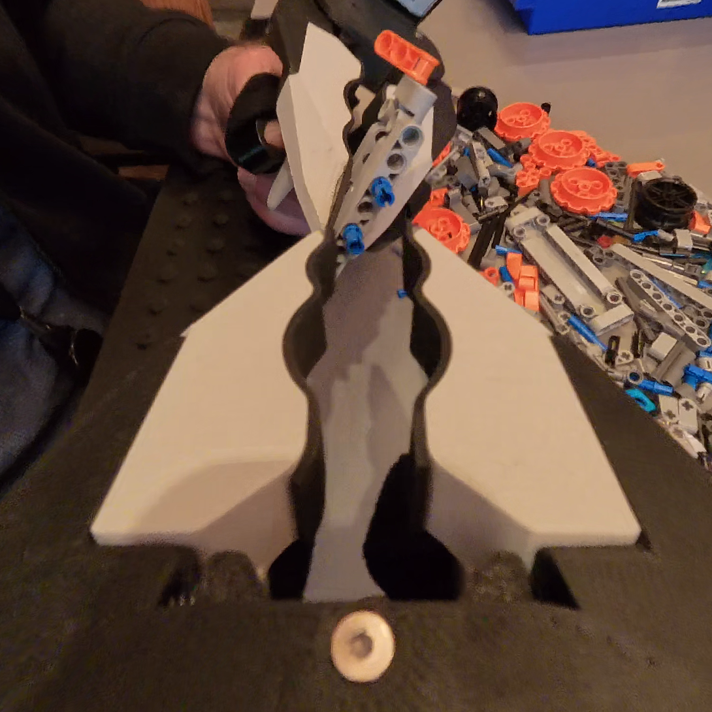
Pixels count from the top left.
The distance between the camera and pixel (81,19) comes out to 0.329 meters.
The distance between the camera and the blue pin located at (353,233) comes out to 0.150 meters.
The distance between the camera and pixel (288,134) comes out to 0.174 meters.
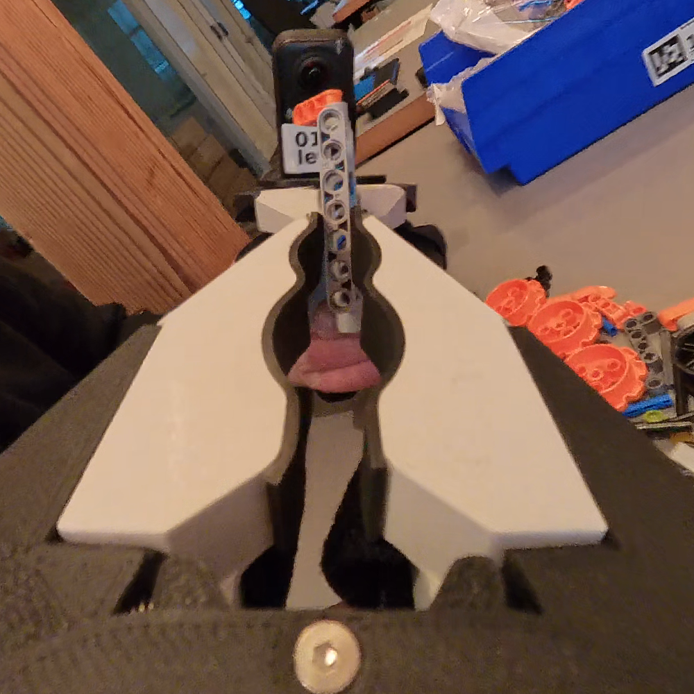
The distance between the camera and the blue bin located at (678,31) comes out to 0.364 meters.
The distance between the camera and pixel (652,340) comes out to 0.269 meters.
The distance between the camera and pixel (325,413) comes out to 0.386 meters.
